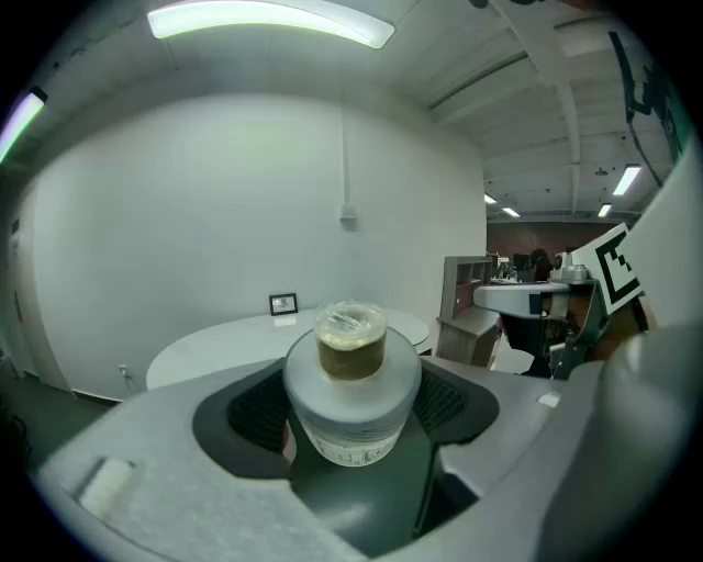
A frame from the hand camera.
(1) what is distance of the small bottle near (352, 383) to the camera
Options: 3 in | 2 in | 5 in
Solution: 2 in
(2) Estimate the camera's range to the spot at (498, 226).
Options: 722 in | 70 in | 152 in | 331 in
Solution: 152 in
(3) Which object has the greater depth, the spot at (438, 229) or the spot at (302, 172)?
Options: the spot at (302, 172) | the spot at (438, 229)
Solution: the spot at (438, 229)
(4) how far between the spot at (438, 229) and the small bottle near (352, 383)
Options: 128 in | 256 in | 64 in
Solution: 64 in
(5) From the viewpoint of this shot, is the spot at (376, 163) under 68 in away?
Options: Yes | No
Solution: Yes
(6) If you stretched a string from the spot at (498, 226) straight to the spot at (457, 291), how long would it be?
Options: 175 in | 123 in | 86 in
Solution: 175 in
